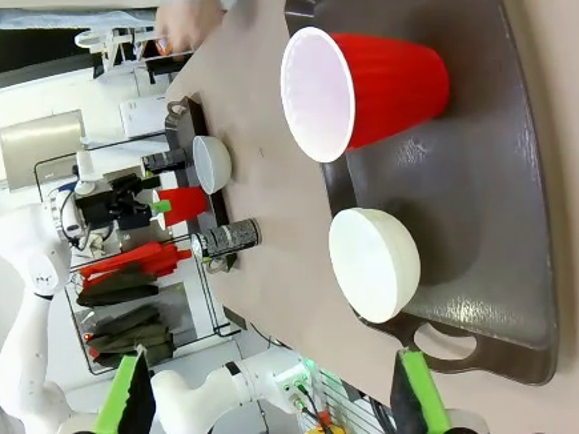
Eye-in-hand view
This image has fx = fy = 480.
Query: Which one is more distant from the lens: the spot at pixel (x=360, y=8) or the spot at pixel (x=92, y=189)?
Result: the spot at pixel (x=92, y=189)
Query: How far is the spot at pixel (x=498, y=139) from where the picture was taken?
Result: 33.5 centimeters
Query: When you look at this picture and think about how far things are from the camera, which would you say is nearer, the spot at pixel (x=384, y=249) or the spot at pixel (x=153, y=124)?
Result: the spot at pixel (x=384, y=249)
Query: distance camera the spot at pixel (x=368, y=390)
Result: 63.2 centimeters
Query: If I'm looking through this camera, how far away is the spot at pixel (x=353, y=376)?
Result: 66.1 centimeters
